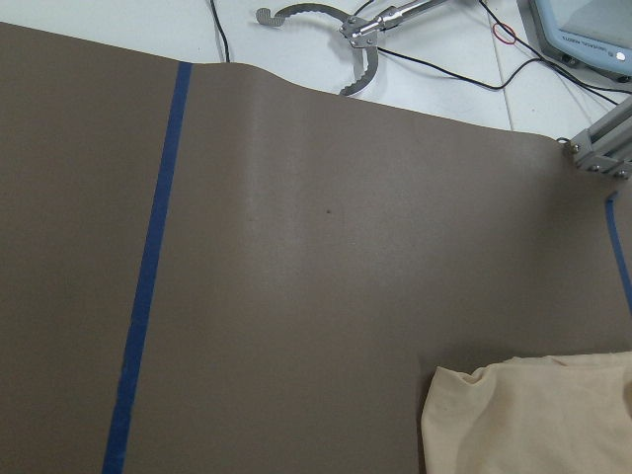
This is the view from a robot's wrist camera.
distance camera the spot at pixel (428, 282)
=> 34.7 centimetres
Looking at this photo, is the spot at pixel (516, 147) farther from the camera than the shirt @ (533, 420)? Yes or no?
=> Yes
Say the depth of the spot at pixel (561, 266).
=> 39.1 centimetres
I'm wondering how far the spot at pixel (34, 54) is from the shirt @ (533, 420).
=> 43.8 centimetres
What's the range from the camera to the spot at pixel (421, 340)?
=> 32.7 centimetres
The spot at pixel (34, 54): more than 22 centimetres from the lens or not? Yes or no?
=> Yes
